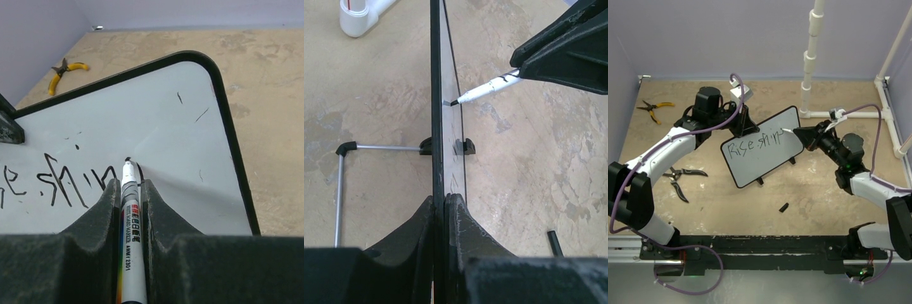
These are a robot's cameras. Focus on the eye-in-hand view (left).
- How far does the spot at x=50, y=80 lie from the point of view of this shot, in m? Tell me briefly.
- 0.728 m, roughly.
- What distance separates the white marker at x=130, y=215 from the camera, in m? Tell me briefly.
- 0.114 m or so.
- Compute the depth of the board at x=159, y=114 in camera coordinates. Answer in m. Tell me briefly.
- 0.180 m, roughly.
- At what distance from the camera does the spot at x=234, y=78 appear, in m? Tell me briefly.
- Estimated at 0.443 m.
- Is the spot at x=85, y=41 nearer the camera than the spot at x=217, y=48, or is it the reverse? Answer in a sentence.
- The spot at x=217, y=48 is closer.
